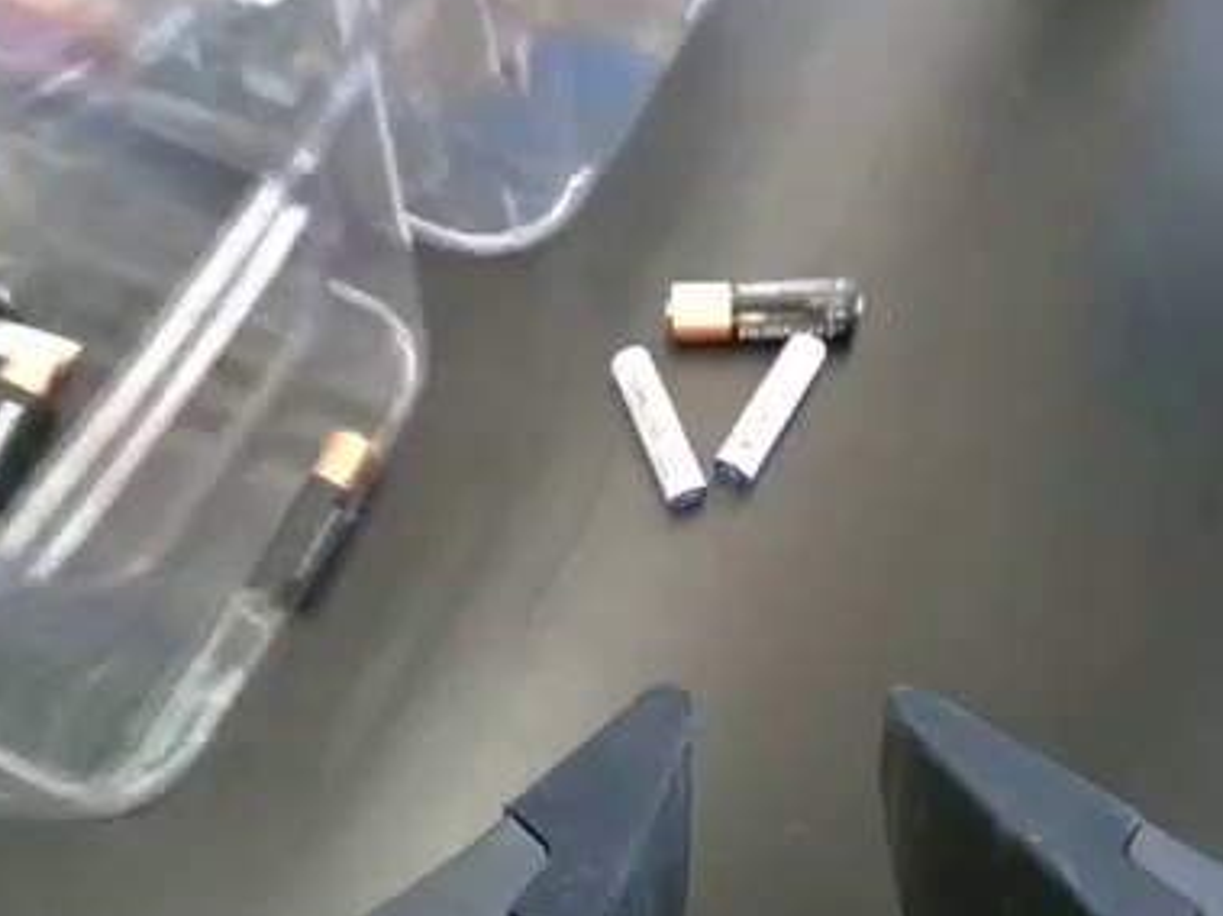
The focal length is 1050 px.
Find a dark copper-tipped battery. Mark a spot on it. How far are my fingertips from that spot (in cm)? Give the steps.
Where the fingertips would meet: pixel (787, 741), depth: about 11.0 cm
Dark copper-tipped battery: pixel (721, 311), depth: about 27.0 cm
Ahead = object depth - fingertip depth = 27.0 - 11.0 = 16.0 cm
Right of the fingertips: about -0.2 cm
Down from the fingertips: about -8.3 cm
Straight-line distance = sqrt(ahead^2 + right^2 + down^2) = sqrt(16.0^2 + (-0.2)^2 + (-8.3)^2) = 18.0 cm
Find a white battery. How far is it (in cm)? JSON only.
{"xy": [763, 420], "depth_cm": 26.3}
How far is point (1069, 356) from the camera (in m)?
0.280
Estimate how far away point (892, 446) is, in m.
0.269
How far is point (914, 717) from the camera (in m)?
0.101
